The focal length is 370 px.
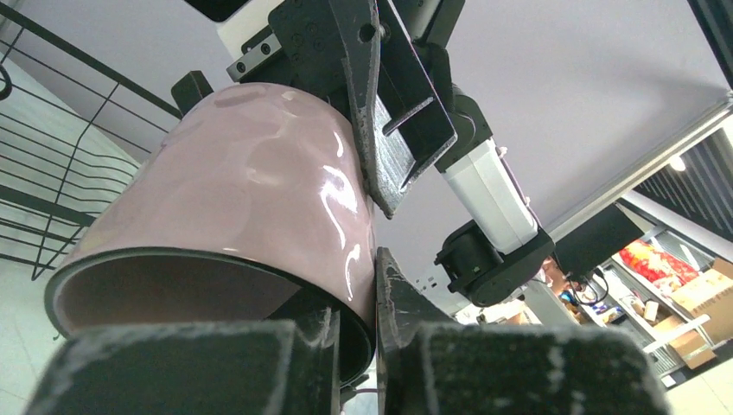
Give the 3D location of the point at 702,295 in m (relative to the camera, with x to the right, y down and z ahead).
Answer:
(2.901, 0.749, 3.199)

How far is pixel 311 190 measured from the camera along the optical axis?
0.10 meters

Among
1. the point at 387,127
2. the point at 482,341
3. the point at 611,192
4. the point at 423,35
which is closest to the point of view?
the point at 482,341

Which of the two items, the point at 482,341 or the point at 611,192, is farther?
the point at 611,192

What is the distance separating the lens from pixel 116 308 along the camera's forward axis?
0.11 metres

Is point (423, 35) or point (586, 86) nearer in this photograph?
point (423, 35)

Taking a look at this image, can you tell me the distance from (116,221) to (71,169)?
0.62m

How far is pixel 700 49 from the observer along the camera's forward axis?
27.29 inches

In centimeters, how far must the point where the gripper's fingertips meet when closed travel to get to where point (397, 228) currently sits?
68.2

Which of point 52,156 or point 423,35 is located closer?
point 423,35

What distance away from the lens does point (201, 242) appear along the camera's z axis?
7.9cm

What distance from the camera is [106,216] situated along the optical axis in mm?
90

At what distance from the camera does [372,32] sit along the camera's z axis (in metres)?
0.15

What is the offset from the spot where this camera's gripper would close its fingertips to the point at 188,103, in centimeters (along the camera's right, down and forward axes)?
(-9.7, -7.6, 5.4)

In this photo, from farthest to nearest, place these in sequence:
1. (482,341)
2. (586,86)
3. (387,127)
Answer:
(586,86)
(387,127)
(482,341)

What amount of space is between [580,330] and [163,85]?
0.80 metres

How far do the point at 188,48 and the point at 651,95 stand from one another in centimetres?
88.8

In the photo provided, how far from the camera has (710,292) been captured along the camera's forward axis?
3184mm

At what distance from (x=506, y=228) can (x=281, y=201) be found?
36.5 cm

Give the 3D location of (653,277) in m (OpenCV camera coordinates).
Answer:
(2.738, 0.653, 3.528)

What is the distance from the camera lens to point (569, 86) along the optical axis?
0.72 m

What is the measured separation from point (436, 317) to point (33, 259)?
55.0 cm

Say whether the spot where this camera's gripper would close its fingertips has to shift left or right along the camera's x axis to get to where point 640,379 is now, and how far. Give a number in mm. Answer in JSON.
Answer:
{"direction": "right", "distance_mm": 26}

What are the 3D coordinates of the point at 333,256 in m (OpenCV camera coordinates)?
(-0.009, 0.012, 0.093)

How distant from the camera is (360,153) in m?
0.13

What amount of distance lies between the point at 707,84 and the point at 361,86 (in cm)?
90.0

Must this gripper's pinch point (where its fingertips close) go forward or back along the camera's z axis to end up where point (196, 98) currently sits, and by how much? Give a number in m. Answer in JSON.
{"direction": "forward", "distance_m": 0.051}
